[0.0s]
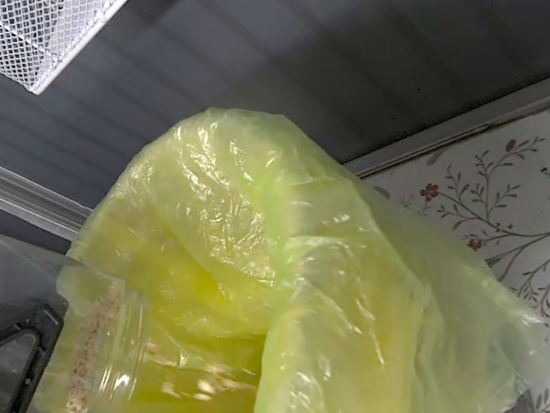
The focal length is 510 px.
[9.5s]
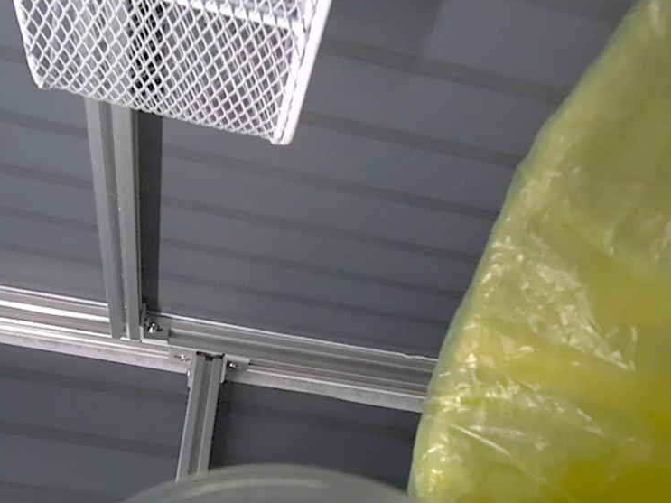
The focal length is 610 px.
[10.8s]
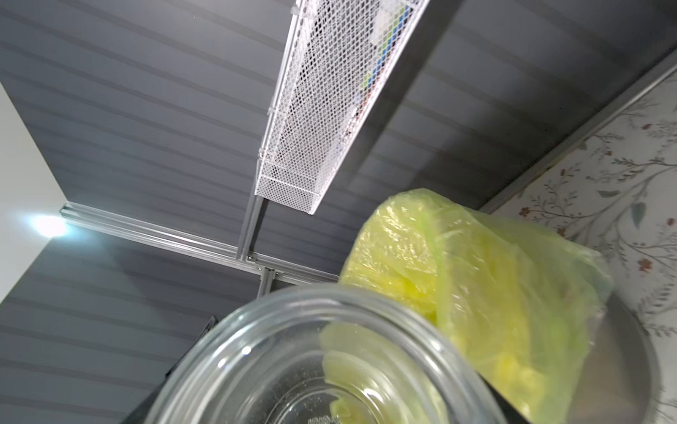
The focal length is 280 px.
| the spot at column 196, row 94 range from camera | 0.48 m |
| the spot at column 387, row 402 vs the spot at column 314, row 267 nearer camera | the spot at column 387, row 402 |
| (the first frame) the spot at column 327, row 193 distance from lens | 0.22 m |
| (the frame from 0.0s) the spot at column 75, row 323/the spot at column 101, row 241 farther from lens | the spot at column 101, row 241 |
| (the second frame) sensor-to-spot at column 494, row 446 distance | 0.18 m |
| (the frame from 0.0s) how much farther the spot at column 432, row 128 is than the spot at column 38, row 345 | 0.35 m |
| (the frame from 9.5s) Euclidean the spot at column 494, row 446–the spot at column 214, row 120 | 0.16 m |
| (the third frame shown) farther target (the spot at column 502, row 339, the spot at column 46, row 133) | the spot at column 46, row 133 |
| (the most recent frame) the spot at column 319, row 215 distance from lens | 0.70 m |
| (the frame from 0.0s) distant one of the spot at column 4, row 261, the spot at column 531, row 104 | the spot at column 531, row 104 |
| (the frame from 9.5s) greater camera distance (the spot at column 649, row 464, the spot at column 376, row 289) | the spot at column 376, row 289 |
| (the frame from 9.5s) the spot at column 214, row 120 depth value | 0.25 m |
